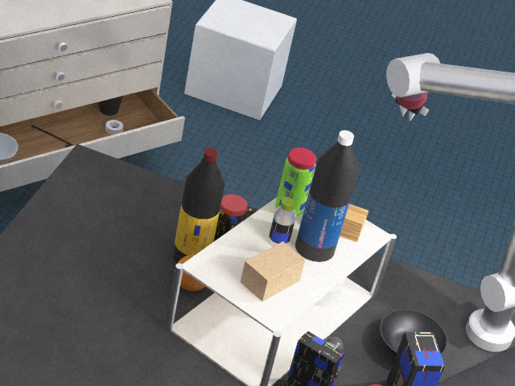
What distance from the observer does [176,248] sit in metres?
2.685

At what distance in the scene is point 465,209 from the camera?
4.098 m

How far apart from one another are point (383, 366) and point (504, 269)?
0.339 m

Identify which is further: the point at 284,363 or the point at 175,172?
the point at 175,172

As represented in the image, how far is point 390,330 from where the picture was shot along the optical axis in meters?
2.635

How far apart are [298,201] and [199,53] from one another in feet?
5.733

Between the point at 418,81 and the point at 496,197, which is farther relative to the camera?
the point at 496,197

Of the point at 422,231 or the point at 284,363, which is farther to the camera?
the point at 422,231

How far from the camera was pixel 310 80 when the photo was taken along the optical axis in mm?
4556

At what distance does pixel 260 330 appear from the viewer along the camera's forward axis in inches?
101.33

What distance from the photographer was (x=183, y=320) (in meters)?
2.558

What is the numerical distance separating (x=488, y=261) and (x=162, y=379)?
177.5 centimetres

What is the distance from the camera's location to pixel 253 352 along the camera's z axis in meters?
2.520

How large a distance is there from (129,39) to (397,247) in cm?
111.3

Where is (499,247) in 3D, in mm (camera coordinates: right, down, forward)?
(823, 185, 3970)

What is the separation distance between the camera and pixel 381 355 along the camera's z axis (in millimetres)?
2588

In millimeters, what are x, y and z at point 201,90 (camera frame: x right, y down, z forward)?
(-206, -378, 4297)
